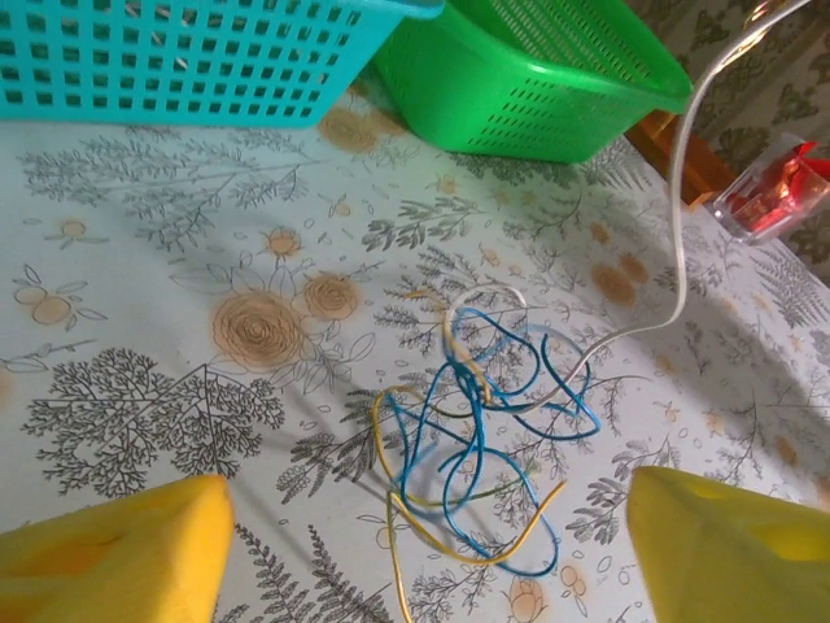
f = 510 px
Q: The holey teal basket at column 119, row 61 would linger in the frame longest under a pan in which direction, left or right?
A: Left
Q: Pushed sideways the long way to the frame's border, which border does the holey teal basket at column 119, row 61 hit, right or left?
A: Right
